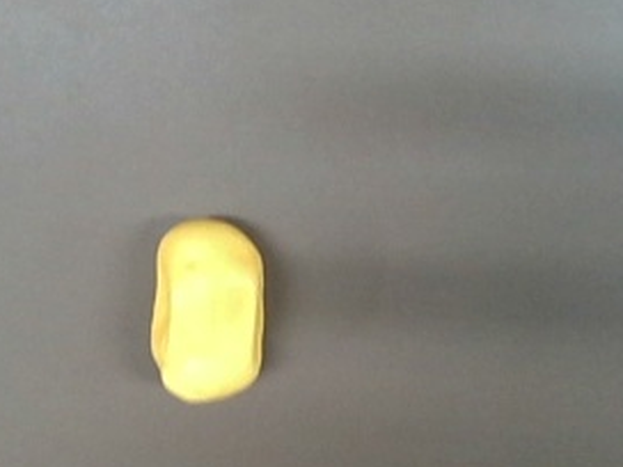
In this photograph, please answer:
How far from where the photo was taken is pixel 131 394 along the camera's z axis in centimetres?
47.3

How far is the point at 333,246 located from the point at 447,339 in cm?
8.0

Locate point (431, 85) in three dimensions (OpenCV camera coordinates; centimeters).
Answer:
(5.8, -7.3, 44.6)

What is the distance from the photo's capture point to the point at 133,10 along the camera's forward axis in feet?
1.405

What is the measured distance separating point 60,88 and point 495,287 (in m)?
0.244

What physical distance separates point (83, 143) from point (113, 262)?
6.3 centimetres

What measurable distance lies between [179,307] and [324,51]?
14.3 centimetres

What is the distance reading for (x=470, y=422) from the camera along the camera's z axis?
0.487 m

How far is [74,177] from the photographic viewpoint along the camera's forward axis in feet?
1.460

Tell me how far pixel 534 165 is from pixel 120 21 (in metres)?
0.218

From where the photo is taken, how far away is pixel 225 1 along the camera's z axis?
1.412 feet

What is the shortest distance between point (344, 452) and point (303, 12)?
0.234 meters

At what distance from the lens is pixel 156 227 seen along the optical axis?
453 mm

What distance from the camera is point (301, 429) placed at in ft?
1.583

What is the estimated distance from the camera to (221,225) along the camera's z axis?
1.420 ft

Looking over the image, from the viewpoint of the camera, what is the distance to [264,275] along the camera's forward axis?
46.2cm

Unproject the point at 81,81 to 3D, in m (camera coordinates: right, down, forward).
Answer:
(-0.115, -0.076, 0.434)

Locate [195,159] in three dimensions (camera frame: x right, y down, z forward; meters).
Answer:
(-0.059, -0.038, 0.447)
